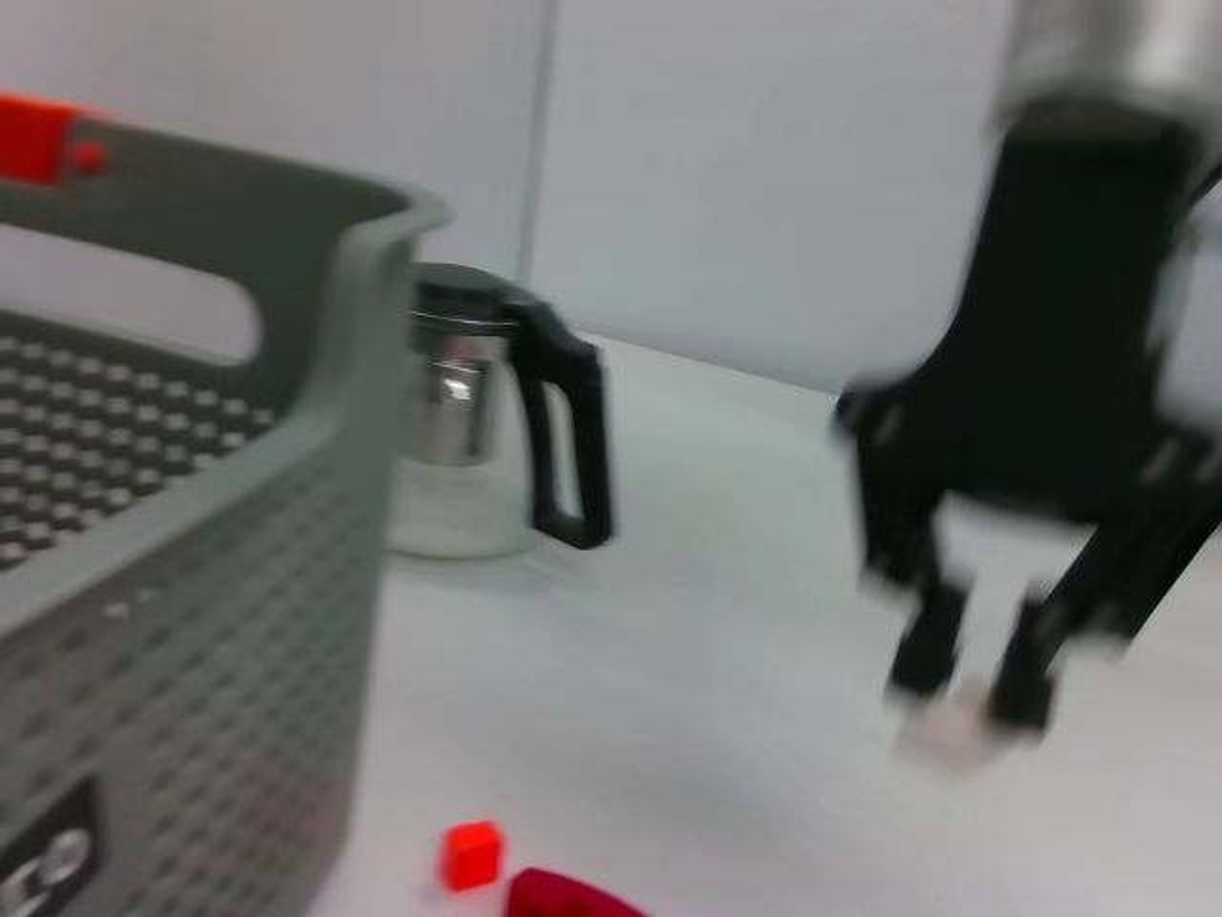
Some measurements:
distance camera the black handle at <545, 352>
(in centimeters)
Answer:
Approx. 50.0 cm.
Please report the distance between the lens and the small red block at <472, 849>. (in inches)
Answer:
Approx. 13.4 in.
